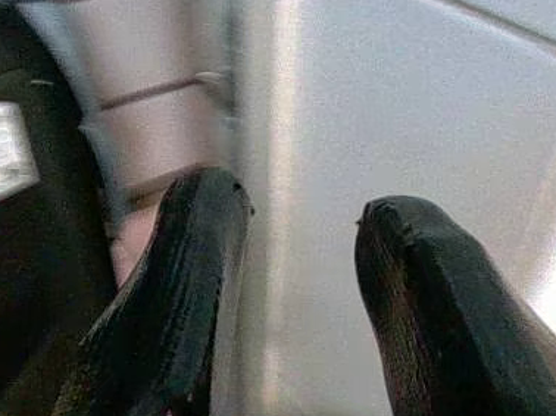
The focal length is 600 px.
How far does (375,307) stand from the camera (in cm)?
8.9

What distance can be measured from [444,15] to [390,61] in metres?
0.030

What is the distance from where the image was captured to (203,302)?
67 mm

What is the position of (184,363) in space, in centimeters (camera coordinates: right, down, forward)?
(-0.9, 1.5, 6.1)

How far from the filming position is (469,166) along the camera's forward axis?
0.206m

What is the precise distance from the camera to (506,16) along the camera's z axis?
0.560 ft

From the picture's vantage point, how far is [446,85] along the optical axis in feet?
0.655

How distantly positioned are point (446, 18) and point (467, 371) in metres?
0.150

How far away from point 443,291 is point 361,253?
0.097 ft

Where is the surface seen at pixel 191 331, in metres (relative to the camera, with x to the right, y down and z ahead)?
(-0.009, 0.013, 0.063)

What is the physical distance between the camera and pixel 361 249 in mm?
100

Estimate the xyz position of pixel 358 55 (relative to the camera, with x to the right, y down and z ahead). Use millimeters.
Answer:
(31, -58, 225)

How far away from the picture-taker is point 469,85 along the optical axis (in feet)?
0.629

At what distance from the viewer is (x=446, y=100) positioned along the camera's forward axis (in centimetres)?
20.2

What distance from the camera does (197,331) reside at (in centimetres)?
6.3

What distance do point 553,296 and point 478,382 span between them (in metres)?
0.156

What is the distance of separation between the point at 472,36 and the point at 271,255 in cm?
17.9
